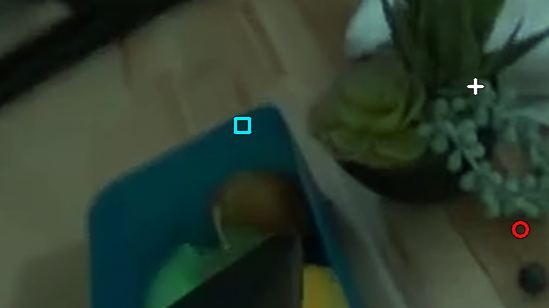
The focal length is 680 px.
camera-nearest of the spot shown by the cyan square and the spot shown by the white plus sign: spot shown by the white plus sign
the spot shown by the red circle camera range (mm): 347
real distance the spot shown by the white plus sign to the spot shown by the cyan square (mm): 141
